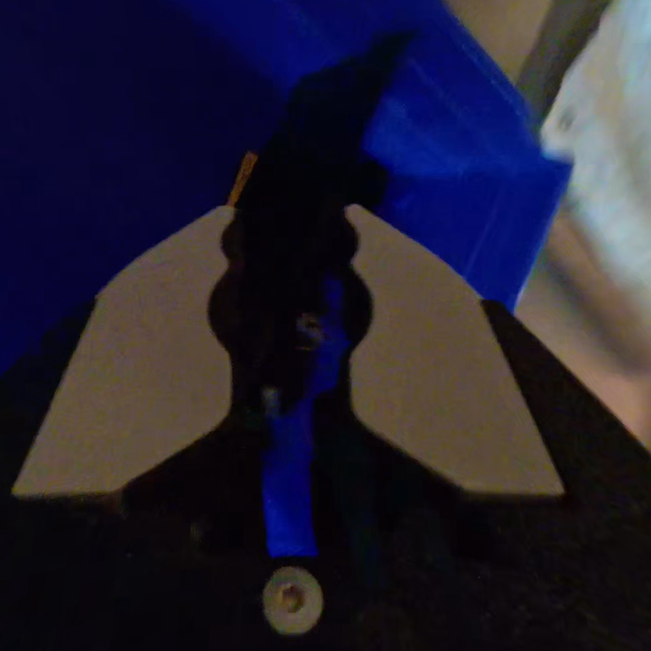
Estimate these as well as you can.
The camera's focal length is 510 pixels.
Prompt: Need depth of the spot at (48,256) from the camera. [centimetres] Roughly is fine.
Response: I'd estimate 20 cm.

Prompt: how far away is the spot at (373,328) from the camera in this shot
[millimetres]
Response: That's 89 mm.

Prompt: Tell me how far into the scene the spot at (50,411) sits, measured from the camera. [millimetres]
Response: 73 mm.

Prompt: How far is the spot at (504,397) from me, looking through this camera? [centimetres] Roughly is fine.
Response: 8 cm.

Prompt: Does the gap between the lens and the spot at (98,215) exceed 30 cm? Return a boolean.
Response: False

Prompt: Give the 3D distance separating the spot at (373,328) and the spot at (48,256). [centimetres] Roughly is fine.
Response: About 17 cm, straight-line.

